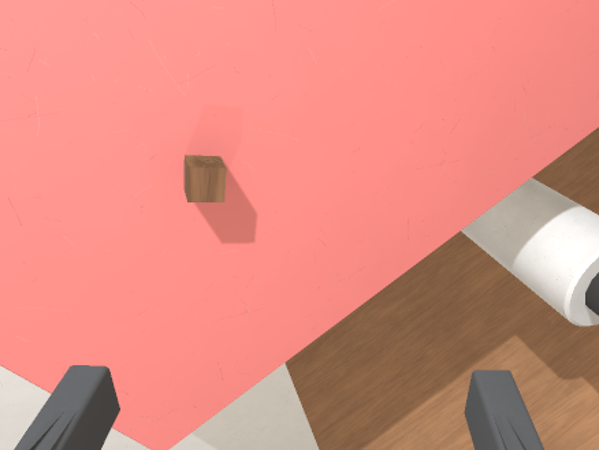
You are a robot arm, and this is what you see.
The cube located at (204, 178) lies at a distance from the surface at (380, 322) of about 61.9 cm.
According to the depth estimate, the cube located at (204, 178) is 26.4 cm from the camera.
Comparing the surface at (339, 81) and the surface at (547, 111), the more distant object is the surface at (547, 111).
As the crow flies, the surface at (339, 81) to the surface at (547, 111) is 15.2 cm.
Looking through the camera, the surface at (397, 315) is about 81.4 cm away.
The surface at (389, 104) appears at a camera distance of 29.5 cm.
